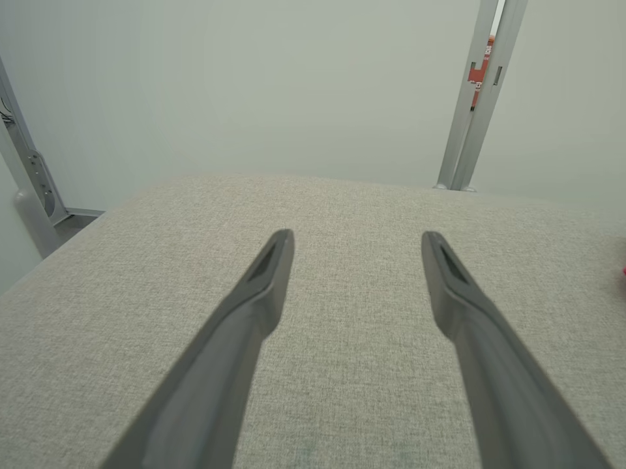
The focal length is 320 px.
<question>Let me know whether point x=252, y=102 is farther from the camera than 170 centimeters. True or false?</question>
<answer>False</answer>
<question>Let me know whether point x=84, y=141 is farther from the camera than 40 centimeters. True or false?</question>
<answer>True</answer>
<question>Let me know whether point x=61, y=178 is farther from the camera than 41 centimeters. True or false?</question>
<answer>True</answer>
